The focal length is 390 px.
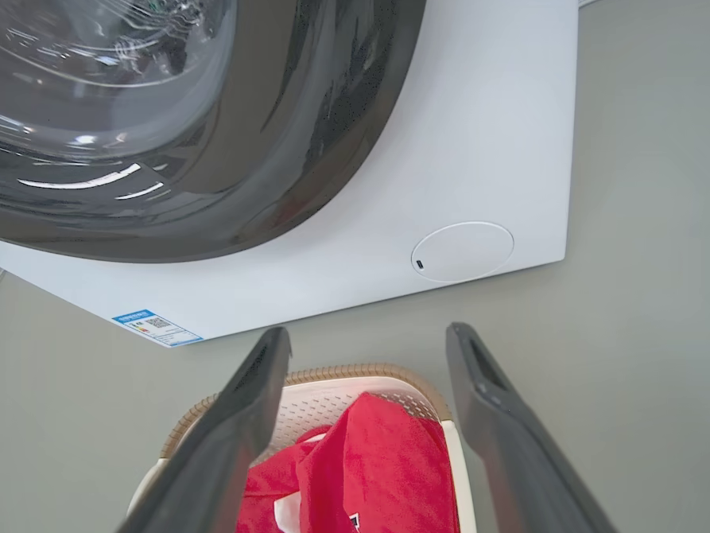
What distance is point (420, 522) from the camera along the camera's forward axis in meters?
0.283

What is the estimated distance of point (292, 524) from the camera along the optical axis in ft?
1.144

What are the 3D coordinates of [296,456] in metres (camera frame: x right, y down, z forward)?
(-0.058, 0.189, 0.385)

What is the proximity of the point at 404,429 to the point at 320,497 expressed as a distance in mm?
99

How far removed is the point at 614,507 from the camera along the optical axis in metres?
0.327

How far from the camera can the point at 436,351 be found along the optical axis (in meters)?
0.473

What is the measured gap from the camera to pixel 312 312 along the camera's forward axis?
0.546m

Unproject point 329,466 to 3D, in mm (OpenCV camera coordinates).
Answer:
(-22, 178, 344)

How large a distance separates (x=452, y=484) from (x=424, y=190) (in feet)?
0.783

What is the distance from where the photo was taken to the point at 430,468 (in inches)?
11.99

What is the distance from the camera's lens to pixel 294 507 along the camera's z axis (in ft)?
1.174

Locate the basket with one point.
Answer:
(322, 401)

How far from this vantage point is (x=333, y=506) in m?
0.335
